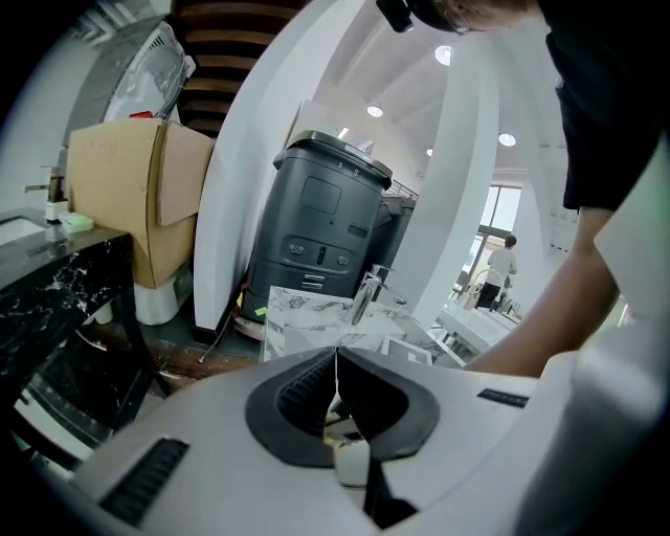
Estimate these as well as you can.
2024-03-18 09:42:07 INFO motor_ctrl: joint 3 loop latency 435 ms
(1) How much farther away does the surface at column 458, row 307 sit than the grey machine at pixel column 325, row 231?
Solution: The surface at column 458, row 307 is 23.1cm farther back.
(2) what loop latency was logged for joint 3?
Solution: the logged loop latency for joint 3 was 435 ms.
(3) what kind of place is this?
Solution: it's an indoor space with white walls and pillars, sinks and marble-look counters.
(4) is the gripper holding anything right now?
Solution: no, it doesn't look like the gripper is holding anything.
(5) Could you work out the distance between the surface at column 274, row 249 and the grey machine at pixel column 325, row 231?
Solution: Close to 23.1cm.
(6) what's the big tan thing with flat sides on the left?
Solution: it's a cardboard box.
